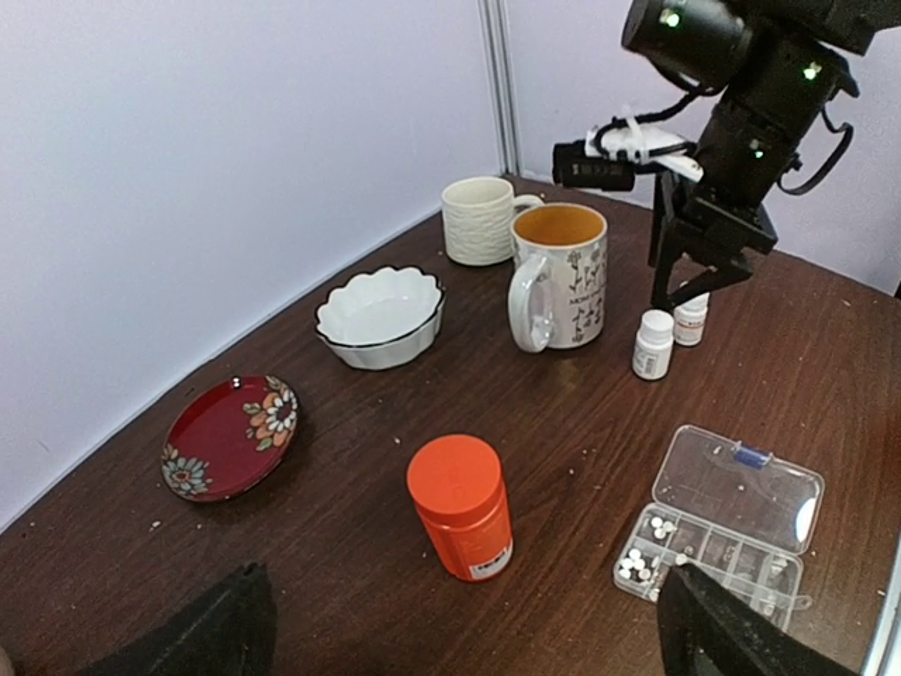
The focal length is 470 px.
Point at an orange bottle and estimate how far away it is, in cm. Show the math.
Location: (455, 478)
Edges: (420, 517), (505, 499)
Span in pixels = √((505 - 420)² + (517 - 499)²) = 87 px
Actual span ≈ 4.8 cm
Distance = focal length × actual span / span in pixels = 470 × 4.8 / 87 = 25.9 cm
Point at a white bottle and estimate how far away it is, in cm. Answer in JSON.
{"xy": [655, 334], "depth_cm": 38.3}
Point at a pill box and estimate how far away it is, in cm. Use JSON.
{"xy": [739, 506], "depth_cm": 30.4}
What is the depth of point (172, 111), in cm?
41.6
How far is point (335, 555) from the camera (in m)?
0.332
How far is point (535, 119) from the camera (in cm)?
77.9
